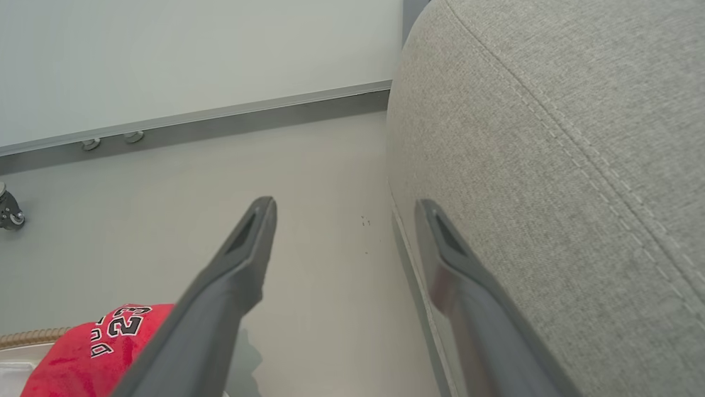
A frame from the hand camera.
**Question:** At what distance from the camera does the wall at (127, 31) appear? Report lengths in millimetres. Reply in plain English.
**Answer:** Seen from the camera, the wall at (127, 31) lies at a depth of 490 mm.

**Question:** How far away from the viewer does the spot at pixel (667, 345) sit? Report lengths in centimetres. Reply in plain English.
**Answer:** From where the picture was taken, the spot at pixel (667, 345) is about 11.9 cm away.

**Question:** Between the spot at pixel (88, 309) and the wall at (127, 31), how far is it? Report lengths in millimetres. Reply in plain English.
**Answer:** The distance separating the wall at (127, 31) and the spot at pixel (88, 309) is roughly 413 mm.

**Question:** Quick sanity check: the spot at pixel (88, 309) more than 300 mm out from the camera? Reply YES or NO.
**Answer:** YES.

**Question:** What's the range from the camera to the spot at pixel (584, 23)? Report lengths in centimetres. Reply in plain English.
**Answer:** The spot at pixel (584, 23) lies at roughly 19.0 cm from the camera.

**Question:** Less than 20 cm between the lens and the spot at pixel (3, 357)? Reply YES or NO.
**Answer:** NO.

